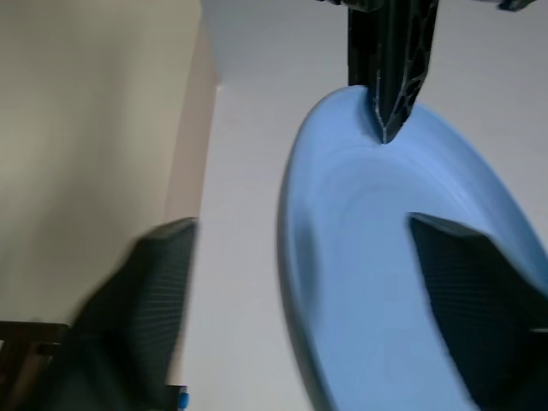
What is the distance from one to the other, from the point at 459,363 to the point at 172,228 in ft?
0.25

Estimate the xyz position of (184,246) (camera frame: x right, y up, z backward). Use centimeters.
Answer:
(-2.2, -1.1, -8.7)

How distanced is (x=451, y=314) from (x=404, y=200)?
0.09 metres

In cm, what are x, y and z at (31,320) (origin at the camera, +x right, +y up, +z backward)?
(-19.0, -9.2, -26.6)

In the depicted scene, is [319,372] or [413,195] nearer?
[319,372]

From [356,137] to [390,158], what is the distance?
0.069ft

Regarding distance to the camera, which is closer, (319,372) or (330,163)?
(319,372)

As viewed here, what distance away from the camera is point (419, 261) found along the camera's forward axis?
0.10m

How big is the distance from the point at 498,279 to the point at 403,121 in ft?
0.42

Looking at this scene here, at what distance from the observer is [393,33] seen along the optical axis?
13.7cm

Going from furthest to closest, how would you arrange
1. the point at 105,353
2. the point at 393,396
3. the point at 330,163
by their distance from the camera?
the point at 330,163 > the point at 393,396 > the point at 105,353

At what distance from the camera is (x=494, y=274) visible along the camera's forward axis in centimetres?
6.8

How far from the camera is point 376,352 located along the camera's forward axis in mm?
114

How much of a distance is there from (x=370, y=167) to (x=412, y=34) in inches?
2.31

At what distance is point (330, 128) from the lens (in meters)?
0.16

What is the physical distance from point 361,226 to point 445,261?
0.202ft

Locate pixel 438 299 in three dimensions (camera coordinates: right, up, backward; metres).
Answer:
(0.044, -0.024, -0.086)

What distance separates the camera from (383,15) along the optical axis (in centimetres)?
13.5

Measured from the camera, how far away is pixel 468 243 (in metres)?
0.07

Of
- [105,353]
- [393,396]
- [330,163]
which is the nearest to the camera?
[105,353]

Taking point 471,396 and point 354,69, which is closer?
point 471,396

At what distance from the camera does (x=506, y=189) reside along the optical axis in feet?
0.66

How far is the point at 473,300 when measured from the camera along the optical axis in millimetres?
73
